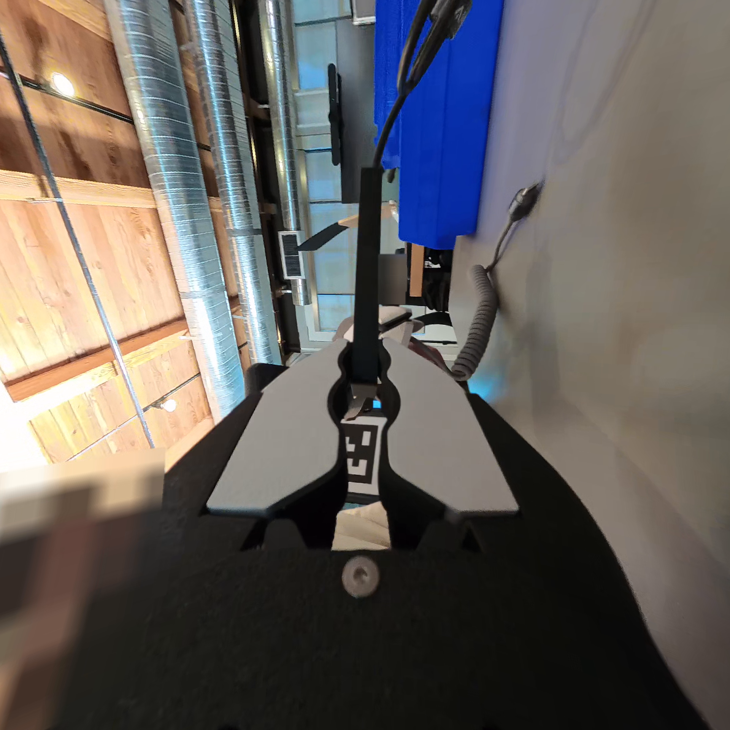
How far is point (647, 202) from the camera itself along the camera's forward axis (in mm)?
91

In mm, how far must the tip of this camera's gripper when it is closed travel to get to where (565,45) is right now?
186

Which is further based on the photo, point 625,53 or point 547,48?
point 547,48

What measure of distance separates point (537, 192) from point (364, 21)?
6.646 feet

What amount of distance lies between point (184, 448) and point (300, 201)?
12.182 feet

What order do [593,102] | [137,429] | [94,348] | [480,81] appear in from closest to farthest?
[593,102] < [480,81] < [94,348] < [137,429]

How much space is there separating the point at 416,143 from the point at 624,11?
0.297m

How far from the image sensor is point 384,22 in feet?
2.198

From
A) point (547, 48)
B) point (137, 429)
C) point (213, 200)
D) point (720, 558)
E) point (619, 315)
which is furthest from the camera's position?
point (213, 200)

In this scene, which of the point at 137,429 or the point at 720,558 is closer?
the point at 720,558

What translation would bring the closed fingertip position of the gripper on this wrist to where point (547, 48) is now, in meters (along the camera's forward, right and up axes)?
(0.038, 0.109, 0.177)

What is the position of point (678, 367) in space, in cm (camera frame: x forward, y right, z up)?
(7.7, 7.9, -0.1)

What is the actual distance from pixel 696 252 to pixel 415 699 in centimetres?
10.7

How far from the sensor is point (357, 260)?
0.140 metres

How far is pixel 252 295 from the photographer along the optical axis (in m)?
3.607

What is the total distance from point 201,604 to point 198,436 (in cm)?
436.7

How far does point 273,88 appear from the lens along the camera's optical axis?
3897 mm

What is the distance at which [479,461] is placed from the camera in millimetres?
73

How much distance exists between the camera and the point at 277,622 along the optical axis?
0.044 metres

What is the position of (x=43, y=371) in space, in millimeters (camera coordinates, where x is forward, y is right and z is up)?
(2261, -2371, -46)

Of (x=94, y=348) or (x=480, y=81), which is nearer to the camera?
(x=480, y=81)

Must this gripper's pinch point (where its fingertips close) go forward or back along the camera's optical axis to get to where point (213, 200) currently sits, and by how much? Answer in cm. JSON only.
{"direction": "forward", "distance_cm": 327.6}

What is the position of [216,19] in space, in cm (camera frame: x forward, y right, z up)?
(266.8, -129.7, 300.6)

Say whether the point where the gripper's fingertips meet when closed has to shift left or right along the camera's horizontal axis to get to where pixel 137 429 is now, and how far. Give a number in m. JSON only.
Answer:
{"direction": "left", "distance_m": 2.247}

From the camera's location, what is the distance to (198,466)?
7.1cm

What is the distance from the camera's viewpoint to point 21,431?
1.710 m

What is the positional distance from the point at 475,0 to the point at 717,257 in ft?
1.403
